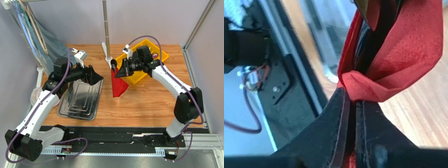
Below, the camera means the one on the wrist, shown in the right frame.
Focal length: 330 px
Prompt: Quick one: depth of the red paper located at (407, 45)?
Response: About 130 millimeters

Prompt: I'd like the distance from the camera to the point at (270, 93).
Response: About 590 millimeters

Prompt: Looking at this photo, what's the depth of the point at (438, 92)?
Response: About 353 millimeters

